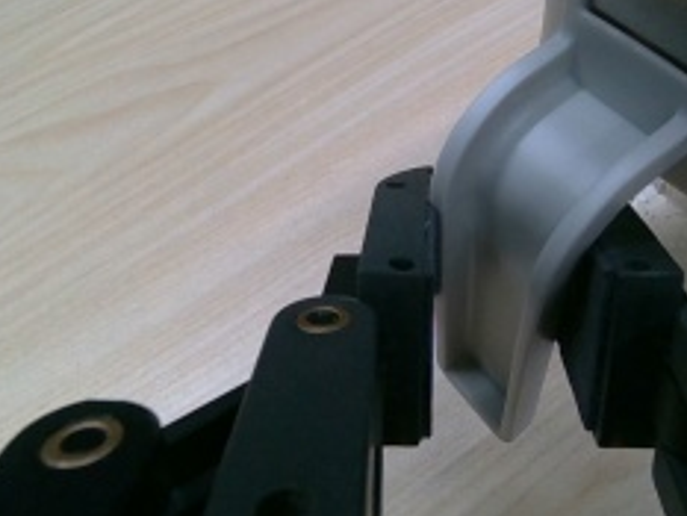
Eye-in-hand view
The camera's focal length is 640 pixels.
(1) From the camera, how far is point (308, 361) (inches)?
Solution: 2.8 in
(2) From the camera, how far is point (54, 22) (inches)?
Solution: 10.3 in
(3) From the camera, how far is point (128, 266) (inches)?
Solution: 7.6 in
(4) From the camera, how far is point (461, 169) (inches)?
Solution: 3.6 in
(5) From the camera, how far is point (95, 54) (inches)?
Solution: 9.7 in
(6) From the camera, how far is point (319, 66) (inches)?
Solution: 8.7 in
